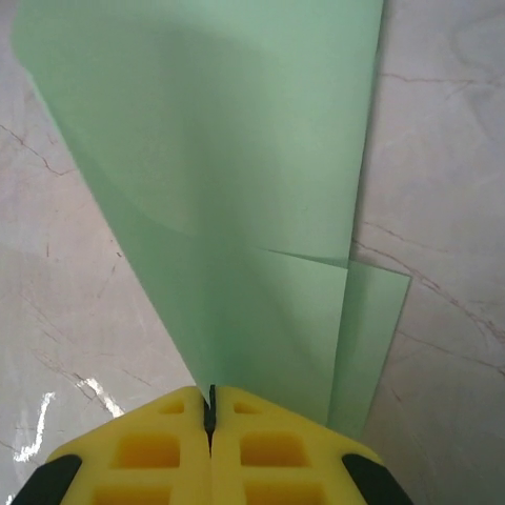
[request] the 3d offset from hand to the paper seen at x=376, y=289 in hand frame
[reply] For the jaws to reach the paper seen at x=376, y=289, they need to travel 1.3 inches to the right, 1.2 inches up and 0.1 inches forward.
